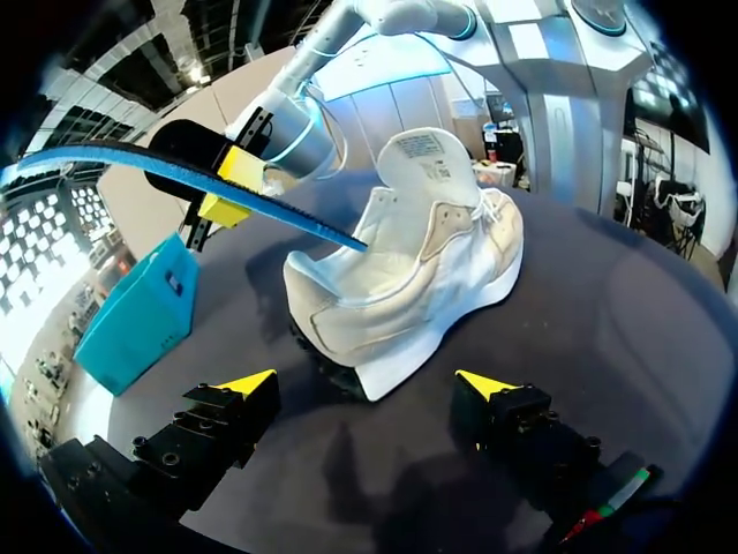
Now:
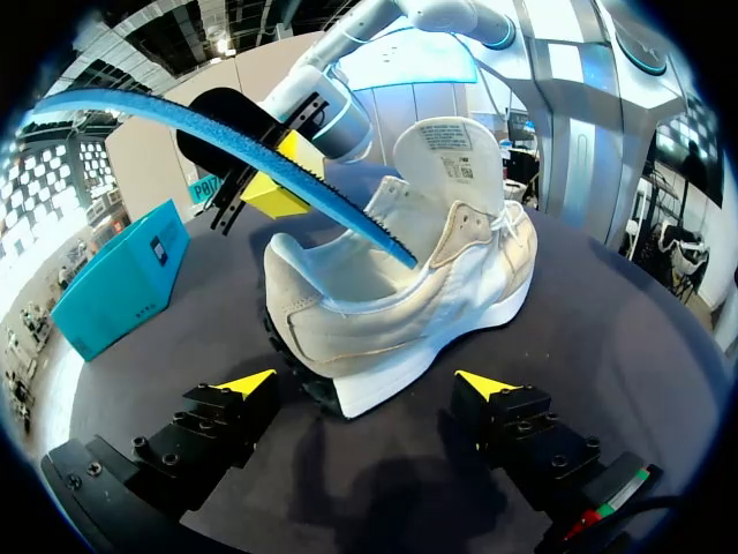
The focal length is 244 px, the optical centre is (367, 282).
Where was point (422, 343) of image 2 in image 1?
[427, 326]
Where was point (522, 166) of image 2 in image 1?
[509, 147]
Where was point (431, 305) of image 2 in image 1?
[428, 291]
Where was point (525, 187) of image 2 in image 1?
[515, 167]
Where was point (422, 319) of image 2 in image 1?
[422, 304]
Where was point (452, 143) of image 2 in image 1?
[426, 150]
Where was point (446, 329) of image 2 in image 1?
[447, 311]
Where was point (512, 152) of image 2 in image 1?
[498, 134]
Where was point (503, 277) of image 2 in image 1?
[492, 259]
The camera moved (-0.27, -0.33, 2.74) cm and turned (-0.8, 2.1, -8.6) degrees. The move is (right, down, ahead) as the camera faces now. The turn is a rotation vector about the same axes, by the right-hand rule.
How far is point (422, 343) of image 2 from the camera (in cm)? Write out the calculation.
In image 1: (427, 326)
Lens distortion: small
Without the rotation = (427, 326) rotated by (0.8, -2.1, 8.6) degrees = (411, 330)
Shift in y = 330 - 343 = -13 px
Pixels from centre = 330 - 282 = 48 px
Depth = (focal length × move down - pixels from centre × move ahead) / shift = (244 × (-0.33) - 48 × 2.74) / (-13) = (-80.52 - 131.52) / (-13) = -212.04 / (-13) = 16.3 cm
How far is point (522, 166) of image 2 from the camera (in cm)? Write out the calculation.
In image 1: (509, 147)
Lens distortion: too large to triangulate
Depth ≈ 189.0 cm
